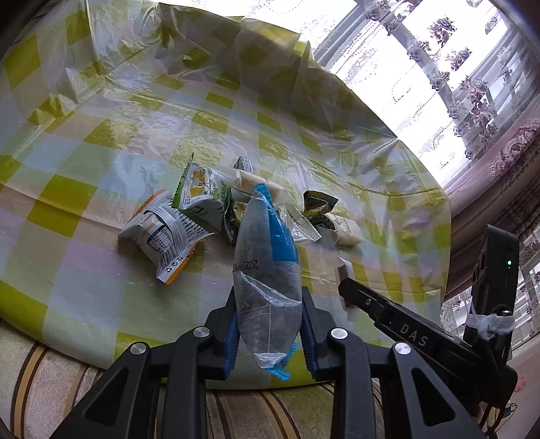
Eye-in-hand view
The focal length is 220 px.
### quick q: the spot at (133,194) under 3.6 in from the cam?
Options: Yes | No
No

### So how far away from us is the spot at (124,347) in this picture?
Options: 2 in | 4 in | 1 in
4 in

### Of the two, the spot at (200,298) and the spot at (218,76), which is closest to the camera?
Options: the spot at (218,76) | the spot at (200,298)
the spot at (200,298)

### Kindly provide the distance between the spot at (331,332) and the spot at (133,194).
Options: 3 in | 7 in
7 in

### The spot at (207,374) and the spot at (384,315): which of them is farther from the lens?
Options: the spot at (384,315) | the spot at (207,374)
the spot at (384,315)

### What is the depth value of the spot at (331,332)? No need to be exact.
3 in

